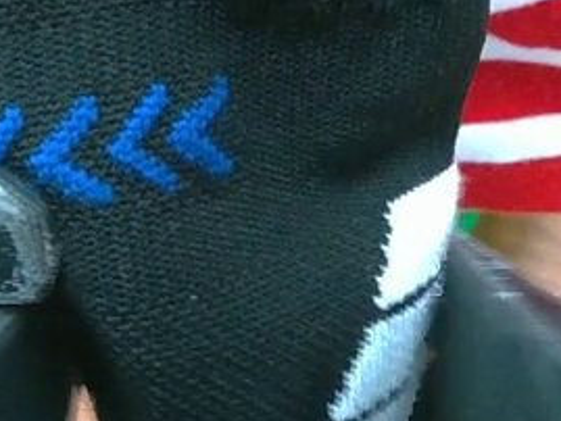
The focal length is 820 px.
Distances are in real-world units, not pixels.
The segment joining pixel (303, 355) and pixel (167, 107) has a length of 3.5 cm.
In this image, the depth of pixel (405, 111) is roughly 10.0 cm.
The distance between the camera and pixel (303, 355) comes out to 10.3 cm.
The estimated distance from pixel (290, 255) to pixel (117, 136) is 2.6 cm.
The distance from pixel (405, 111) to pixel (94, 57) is 3.8 cm.
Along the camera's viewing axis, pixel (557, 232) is 47.0 cm out.
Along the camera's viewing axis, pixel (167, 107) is 8.9 cm out.
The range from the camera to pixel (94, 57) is 8.5 cm.
